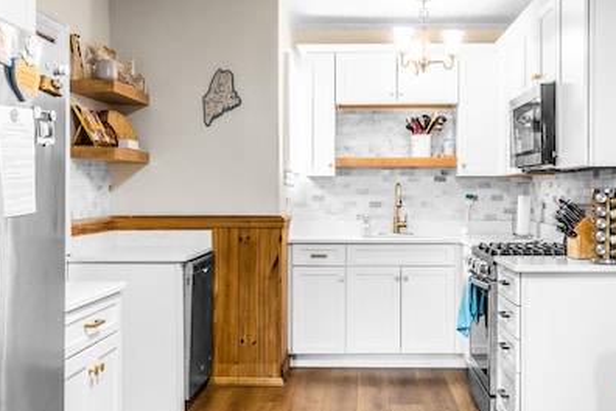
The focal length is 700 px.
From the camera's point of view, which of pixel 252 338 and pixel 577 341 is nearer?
pixel 577 341

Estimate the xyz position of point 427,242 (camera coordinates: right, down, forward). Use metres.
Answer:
(0.82, 0.25, 4.76)

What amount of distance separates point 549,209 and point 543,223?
174mm

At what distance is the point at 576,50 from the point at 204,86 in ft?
7.85

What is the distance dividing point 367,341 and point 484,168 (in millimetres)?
1498

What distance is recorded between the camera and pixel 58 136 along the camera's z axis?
6.98 ft

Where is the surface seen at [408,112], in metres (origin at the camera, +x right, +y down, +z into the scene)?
(0.78, -0.72, 5.44)

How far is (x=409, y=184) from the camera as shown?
5408 mm

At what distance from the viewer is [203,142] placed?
461cm

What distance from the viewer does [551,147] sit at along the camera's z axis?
11.2 feet

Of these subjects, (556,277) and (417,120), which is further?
(417,120)

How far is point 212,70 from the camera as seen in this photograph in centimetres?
459

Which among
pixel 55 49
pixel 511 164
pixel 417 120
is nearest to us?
pixel 55 49

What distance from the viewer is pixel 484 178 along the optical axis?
5.33 meters

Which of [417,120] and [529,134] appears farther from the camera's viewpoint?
[417,120]

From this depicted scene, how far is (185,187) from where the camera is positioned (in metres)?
4.63

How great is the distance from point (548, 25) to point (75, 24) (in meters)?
2.60

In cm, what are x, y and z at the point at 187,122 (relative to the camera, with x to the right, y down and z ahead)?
(-78, -54, 462)

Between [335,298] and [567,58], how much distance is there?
2313 millimetres

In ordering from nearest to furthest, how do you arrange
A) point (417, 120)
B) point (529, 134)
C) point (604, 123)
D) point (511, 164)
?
1. point (604, 123)
2. point (529, 134)
3. point (511, 164)
4. point (417, 120)

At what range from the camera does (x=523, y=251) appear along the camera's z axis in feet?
12.1

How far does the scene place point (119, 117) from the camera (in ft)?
14.2

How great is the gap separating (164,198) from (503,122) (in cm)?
234
